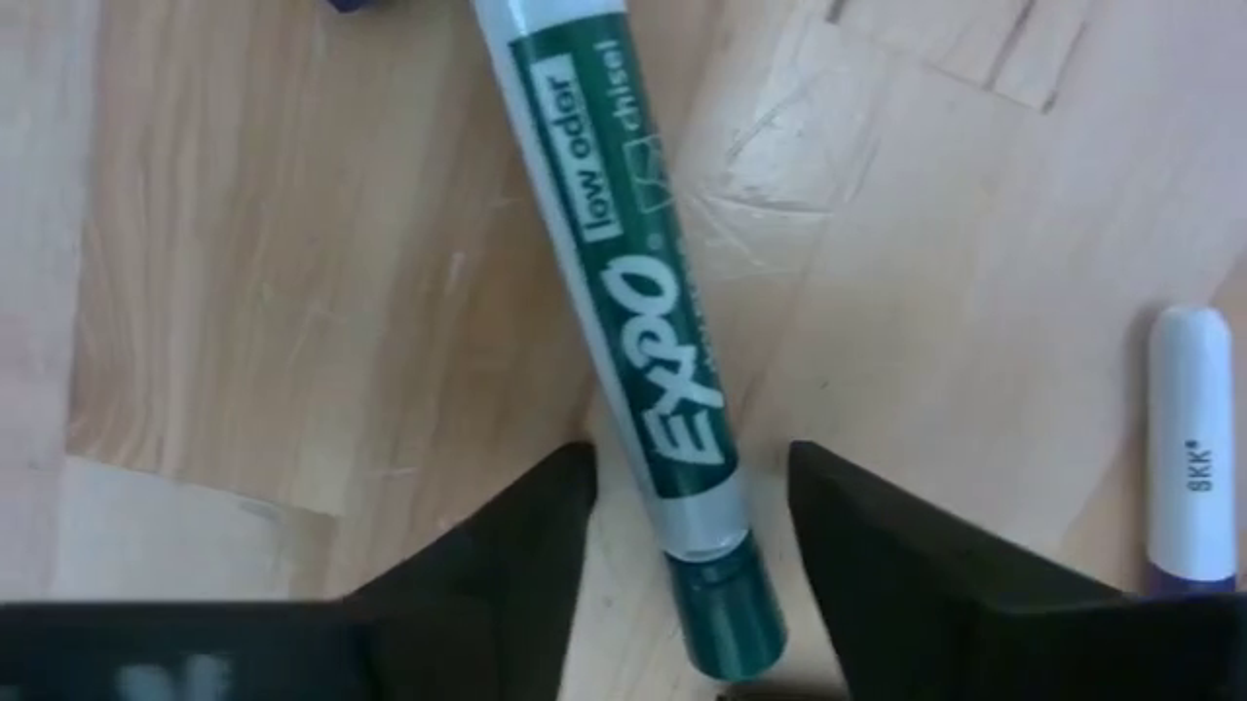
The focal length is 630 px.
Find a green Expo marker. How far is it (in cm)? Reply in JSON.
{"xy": [560, 39], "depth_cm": 6.1}
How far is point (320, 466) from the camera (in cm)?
9.1
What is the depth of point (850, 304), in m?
0.09
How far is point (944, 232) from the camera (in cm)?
8.6
